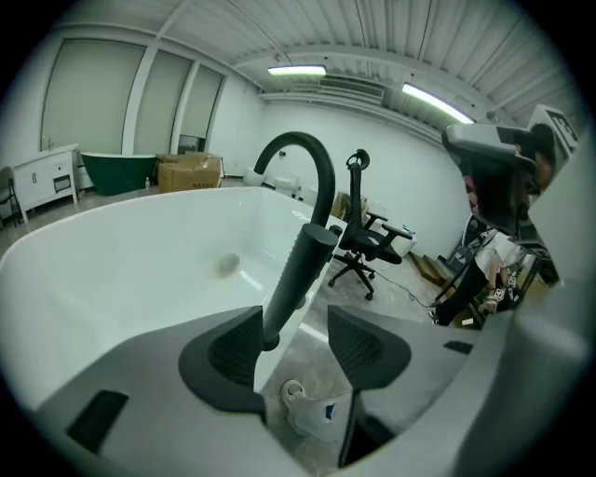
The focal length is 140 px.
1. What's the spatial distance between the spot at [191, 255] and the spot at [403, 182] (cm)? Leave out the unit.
374
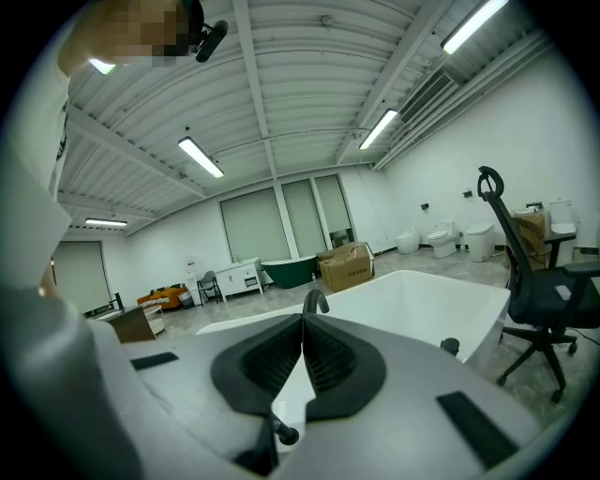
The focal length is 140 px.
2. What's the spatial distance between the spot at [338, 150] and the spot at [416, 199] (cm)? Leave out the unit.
235
